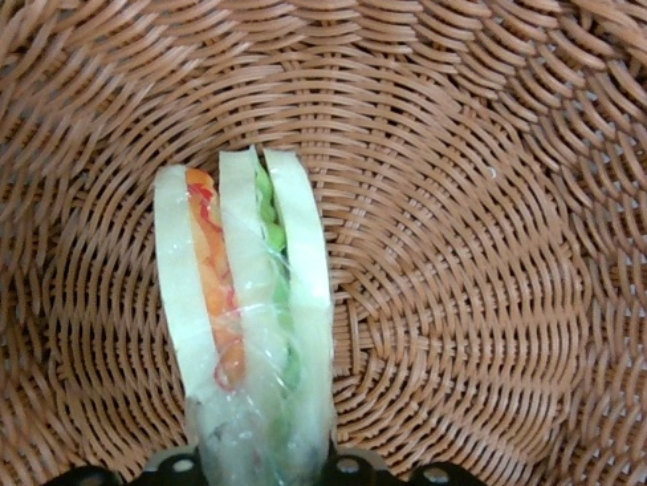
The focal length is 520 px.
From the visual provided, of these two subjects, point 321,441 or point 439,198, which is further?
point 439,198

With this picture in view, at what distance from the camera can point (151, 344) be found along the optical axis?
20.2 cm

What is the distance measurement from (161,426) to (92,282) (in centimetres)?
6.4

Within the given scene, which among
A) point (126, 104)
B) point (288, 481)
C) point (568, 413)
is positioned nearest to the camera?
point (288, 481)

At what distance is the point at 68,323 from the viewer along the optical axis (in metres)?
0.200

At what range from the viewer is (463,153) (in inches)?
7.67

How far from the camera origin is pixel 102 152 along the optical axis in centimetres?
19.4

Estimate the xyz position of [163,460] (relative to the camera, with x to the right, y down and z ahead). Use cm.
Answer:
(-3.7, 5.1, 11.7)

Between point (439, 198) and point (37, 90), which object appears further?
point (439, 198)

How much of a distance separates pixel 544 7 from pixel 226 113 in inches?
4.35

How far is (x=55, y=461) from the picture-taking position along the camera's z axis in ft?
0.648

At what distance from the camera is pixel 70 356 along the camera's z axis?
0.201 m

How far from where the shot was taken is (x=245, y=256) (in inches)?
5.58

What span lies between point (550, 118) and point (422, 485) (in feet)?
0.451

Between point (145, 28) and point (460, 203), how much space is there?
127 mm

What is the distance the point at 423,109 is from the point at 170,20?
0.309 ft

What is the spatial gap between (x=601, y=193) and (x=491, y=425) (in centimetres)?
9.8

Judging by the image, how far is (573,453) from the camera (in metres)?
0.205

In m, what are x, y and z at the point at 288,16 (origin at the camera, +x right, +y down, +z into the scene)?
(-0.012, -0.079, 0.181)

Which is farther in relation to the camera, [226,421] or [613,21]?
[613,21]

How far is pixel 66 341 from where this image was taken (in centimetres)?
20.0

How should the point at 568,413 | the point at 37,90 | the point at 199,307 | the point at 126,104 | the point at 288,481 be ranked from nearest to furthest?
the point at 288,481, the point at 199,307, the point at 37,90, the point at 126,104, the point at 568,413

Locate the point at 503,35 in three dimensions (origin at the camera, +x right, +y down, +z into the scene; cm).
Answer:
(5.8, -6.7, 16.9)
